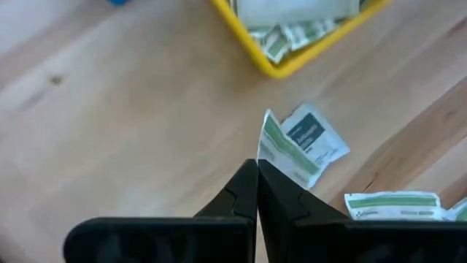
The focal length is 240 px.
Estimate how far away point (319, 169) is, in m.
0.201
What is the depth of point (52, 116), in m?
0.184
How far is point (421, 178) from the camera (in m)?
0.209
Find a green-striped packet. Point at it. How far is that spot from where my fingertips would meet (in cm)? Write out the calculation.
Where the fingertips would meet: pixel (257, 174), depth: about 11.0 cm
Green-striped packet: pixel (414, 205), depth: about 20.4 cm
Forward = object depth - fingertip depth = 20.4 - 11.0 = 9.4 cm
Right of the fingertips: about 14.6 cm
Down from the fingertips: about 4.4 cm
Straight-line distance = sqrt(forward^2 + right^2 + down^2) = sqrt(9.4^2 + 14.6^2 + 4.4^2) = 17.9 cm
